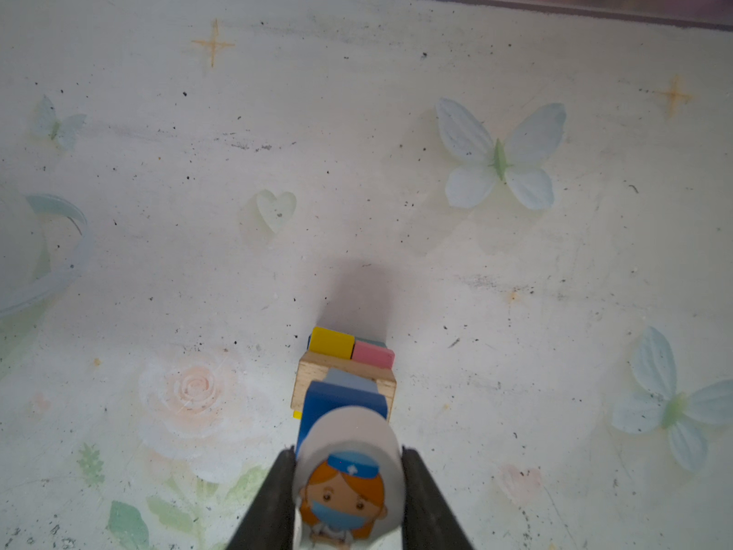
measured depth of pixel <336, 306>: 25.6 cm
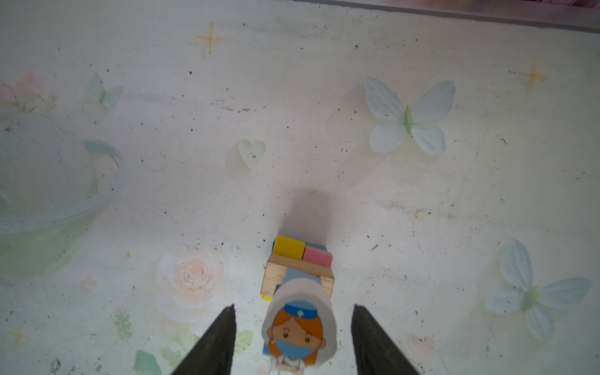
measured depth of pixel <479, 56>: 24.1 cm
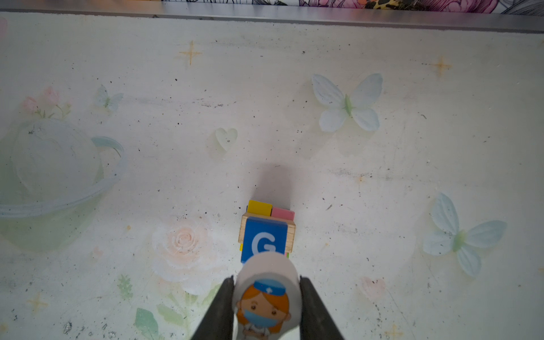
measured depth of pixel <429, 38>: 28.3 cm
